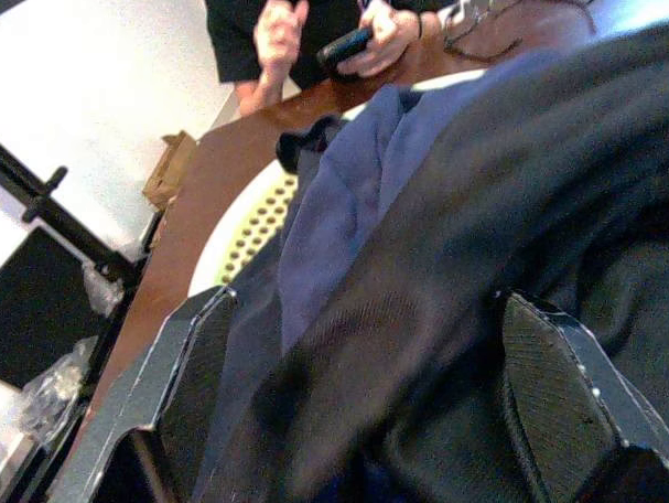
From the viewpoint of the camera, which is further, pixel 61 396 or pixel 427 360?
pixel 61 396

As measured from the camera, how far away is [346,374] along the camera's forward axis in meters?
0.109

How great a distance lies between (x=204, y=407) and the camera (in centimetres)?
8.9

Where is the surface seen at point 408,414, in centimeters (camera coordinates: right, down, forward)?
(1.7, 3.8, 10.4)

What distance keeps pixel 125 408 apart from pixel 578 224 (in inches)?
4.01

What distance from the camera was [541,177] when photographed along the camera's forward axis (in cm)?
10.1

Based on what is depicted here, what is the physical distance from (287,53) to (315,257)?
60.5cm

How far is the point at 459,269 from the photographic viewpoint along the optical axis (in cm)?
10.2

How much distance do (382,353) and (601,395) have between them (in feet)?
0.153

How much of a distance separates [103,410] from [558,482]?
7.8 centimetres

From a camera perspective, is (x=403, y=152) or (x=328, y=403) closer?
(x=328, y=403)

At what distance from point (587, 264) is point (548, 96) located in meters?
0.045

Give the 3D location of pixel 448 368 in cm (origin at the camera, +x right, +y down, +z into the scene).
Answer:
(2.6, 2.7, 10.4)

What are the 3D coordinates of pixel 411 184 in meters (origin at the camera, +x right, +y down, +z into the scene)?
(0.021, -0.018, 0.122)

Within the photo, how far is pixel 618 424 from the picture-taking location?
6.8 cm

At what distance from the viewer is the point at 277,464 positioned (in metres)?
0.108

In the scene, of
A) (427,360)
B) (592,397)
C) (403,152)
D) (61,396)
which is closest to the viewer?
(592,397)

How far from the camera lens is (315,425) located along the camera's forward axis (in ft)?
0.352

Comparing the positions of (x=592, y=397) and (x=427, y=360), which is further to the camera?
(x=427, y=360)

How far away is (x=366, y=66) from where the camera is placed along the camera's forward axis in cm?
63.8

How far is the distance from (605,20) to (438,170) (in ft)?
1.646

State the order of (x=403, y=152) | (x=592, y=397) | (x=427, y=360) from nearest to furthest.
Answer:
(x=592, y=397), (x=427, y=360), (x=403, y=152)

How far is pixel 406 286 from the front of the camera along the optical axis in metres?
0.108
